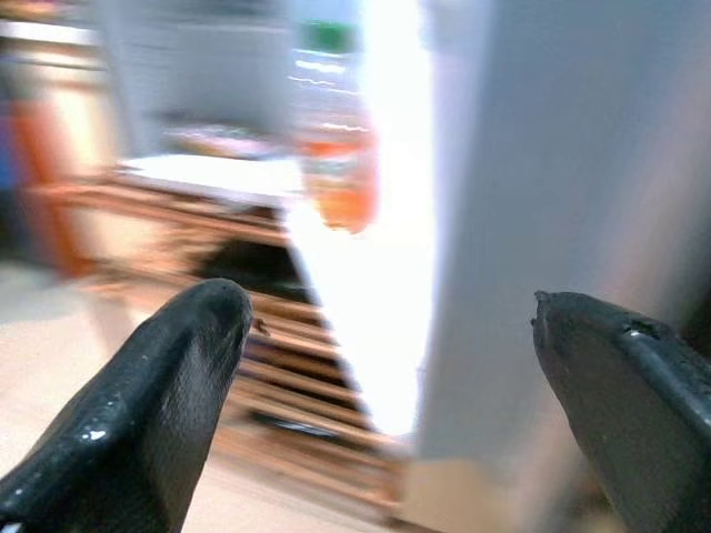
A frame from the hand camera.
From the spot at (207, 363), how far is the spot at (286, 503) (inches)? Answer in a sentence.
The distance separating the spot at (207, 363) and the spot at (286, 503) is roughly 36.2 inches.
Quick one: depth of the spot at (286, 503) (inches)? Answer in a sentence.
From the viewpoint of this photo, the spot at (286, 503) is 34.3 inches away.
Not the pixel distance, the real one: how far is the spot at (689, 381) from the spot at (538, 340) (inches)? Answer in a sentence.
The spot at (538, 340) lies at a distance from the spot at (689, 381) of about 1.7 inches.
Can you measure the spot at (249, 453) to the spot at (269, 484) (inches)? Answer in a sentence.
The segment joining the spot at (249, 453) and the spot at (269, 484) has a length of 3.1 inches.
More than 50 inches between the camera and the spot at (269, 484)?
no
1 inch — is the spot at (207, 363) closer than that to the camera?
no
